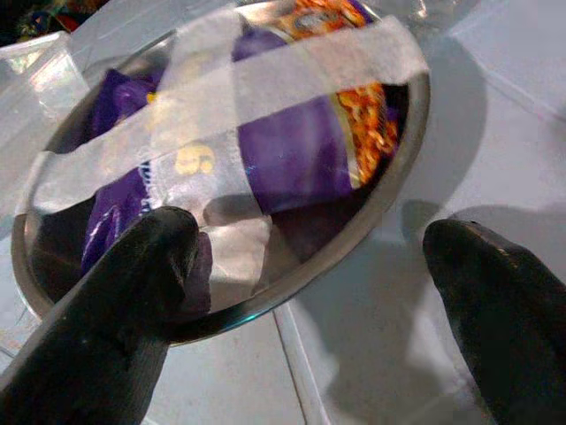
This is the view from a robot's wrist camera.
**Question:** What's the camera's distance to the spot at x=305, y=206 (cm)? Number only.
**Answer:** 11.1

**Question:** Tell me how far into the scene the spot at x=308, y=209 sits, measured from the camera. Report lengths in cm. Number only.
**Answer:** 11.1

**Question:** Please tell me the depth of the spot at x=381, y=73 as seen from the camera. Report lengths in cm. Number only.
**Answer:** 11.1

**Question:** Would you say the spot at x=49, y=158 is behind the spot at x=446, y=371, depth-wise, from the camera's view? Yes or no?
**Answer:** yes

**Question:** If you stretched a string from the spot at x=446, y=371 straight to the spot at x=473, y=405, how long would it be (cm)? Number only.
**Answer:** 0.9

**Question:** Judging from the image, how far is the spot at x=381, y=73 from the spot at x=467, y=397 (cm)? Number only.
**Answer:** 9.1

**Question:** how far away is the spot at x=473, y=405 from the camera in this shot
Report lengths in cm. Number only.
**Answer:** 8.4

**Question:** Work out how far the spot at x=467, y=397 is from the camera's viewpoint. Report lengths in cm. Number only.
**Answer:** 8.5

